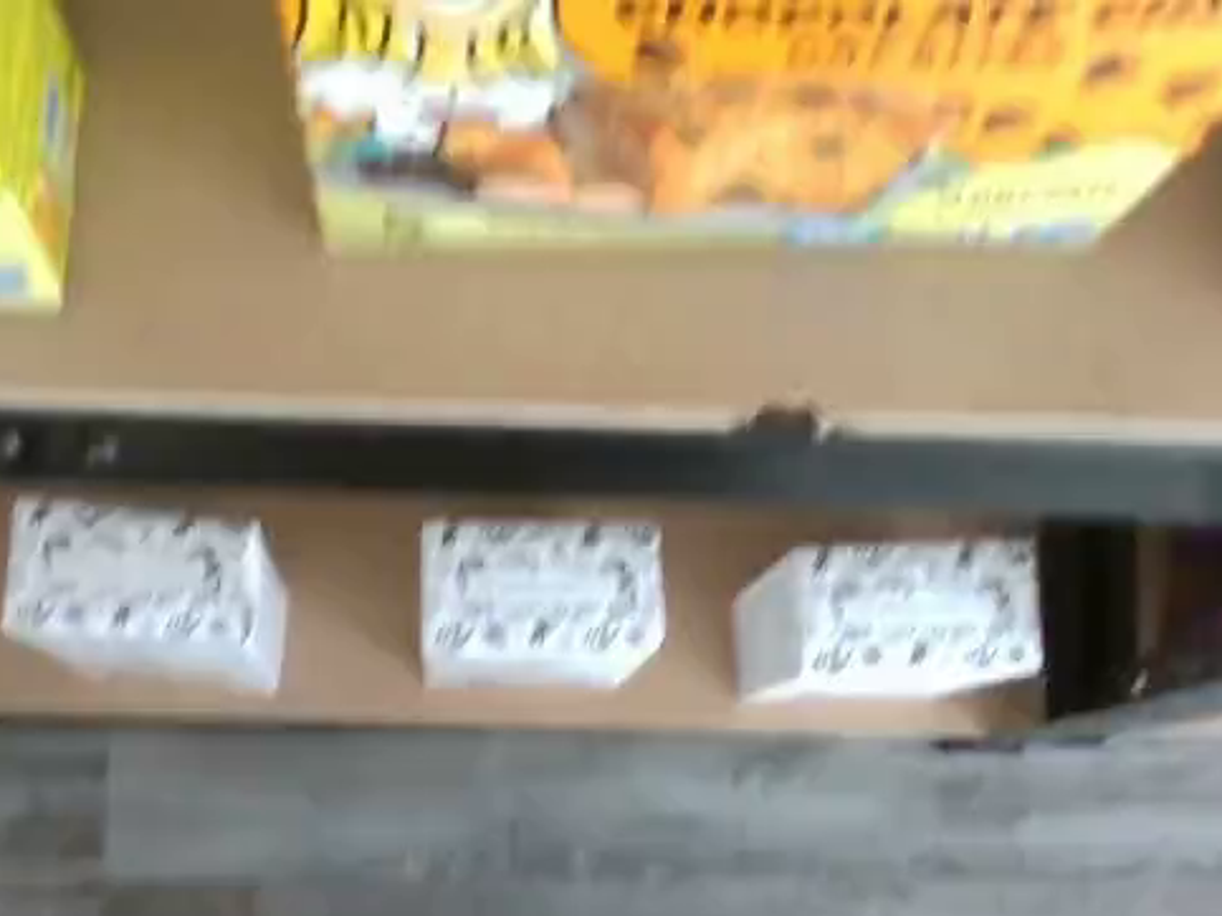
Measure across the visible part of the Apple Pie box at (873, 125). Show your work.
True span ≈ 14.9 cm
Edge pixels: (304, 125), (1210, 125)
Apparent span = 1210 - 304 = 906 px
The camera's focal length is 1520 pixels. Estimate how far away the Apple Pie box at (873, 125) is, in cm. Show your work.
Distance from the camera = focal length × true span / apparent span = 1520 × 14.9 / 906 = 25.0 cm
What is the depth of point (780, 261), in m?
0.31
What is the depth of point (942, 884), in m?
1.00
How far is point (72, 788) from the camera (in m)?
1.00
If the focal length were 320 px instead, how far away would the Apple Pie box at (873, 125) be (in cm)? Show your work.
Distance from the camera = focal length × true span / apparent span = 320 × 14.9 / 906 = 5.3 cm
